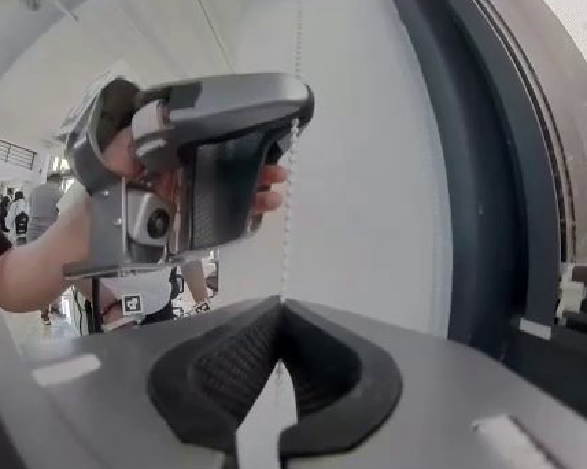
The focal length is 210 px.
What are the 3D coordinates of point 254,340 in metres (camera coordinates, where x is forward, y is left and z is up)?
(0.071, 0.013, -0.038)

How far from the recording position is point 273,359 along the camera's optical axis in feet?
0.279

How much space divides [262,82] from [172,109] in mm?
58

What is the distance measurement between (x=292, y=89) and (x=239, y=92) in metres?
0.032

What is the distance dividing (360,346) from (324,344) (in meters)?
0.013

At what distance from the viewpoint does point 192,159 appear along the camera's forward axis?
0.111 meters

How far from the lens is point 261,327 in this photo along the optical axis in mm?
73

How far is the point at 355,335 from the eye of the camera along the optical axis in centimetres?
6.1

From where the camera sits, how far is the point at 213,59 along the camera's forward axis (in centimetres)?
151.2

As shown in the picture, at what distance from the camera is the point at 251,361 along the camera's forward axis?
71 millimetres

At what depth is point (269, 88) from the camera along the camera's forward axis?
0.102 m

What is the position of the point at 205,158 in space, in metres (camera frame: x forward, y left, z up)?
(0.112, 0.053, 0.045)

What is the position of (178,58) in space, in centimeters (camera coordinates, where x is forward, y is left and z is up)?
(141.6, 113.3, 170.4)

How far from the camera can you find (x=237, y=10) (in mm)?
992

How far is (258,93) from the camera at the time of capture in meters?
0.102
